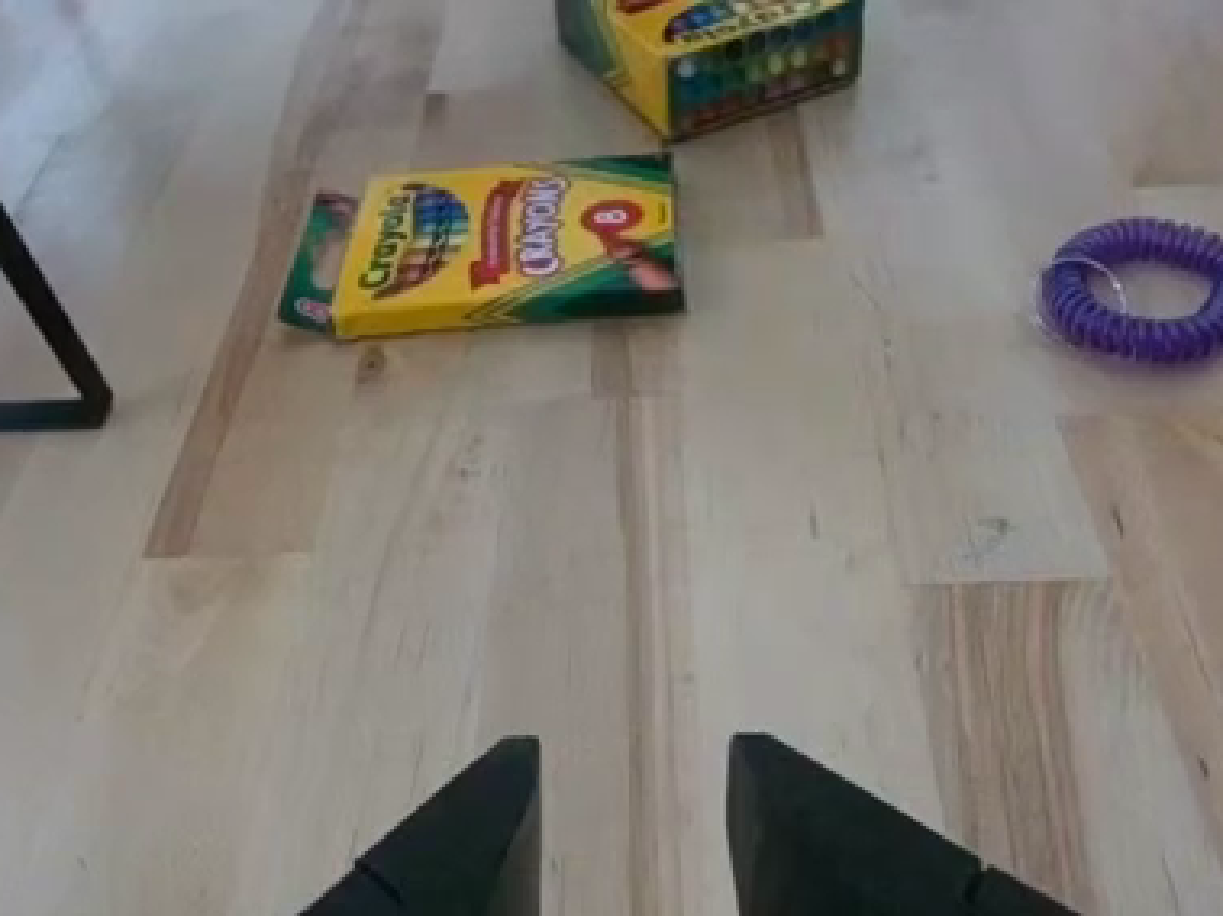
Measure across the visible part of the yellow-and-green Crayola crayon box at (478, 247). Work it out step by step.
Real span ≈ 11.3 cm
Endpoints: (293, 263), (673, 231)
Apparent span = √((673 − 293)² + (263 − 231)²) = 381 px
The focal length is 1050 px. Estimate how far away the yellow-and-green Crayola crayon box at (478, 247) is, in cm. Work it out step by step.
Depth = focal length × real span / apparent span = 1050 × 11.3 / 381 = 31.1 cm
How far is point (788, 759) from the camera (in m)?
0.098
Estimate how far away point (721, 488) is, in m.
0.245
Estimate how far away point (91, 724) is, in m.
0.224
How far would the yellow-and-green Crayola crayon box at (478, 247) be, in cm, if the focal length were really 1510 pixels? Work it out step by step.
Depth = focal length × real span / apparent span = 1510 × 11.3 / 381 = 44.8 cm
